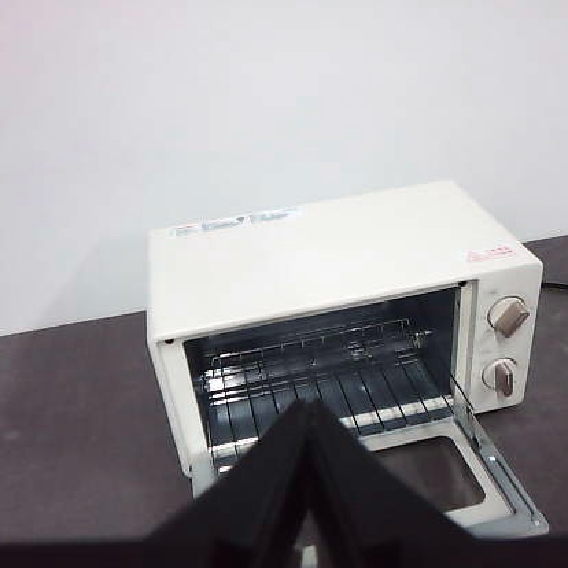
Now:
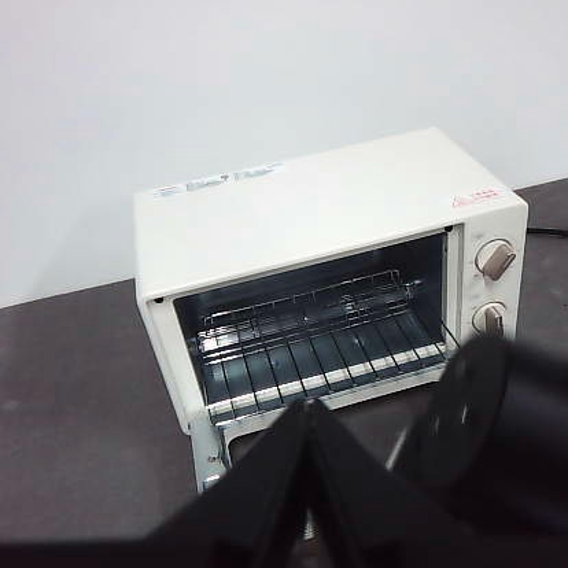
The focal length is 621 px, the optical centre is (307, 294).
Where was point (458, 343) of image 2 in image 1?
[467, 397]
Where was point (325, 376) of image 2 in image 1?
hidden
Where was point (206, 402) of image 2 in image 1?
[209, 444]
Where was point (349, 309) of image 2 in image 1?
[357, 355]
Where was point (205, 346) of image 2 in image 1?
[211, 386]
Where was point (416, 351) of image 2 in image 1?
[423, 403]
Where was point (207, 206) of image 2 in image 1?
[222, 248]
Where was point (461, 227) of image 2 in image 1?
[475, 282]
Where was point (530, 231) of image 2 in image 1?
[542, 286]
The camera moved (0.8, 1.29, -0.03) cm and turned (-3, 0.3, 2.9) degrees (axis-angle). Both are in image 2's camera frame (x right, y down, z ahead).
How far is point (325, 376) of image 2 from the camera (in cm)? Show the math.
Match in image 1: hidden, so can't triangulate
Depth ≈ 63.9 cm
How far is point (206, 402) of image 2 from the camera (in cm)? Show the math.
Match in image 1: (209, 444)
Lens distortion: small
Without the rotation = (209, 444) rotated by (3, -0.3, -2.9) degrees = (214, 415)
Parallax in y = 415 - 402 = 13 px
Pixels from centre = 415 - 294 = 121 px
Depth = (focal length · move down - pixels from centre · move ahead) / parallax = (621 · 1.29 - 121 · (-0.03)) / 13 = (801.09 - (-3.63)) / 13 = 804.72 / 13 = 61.9 cm
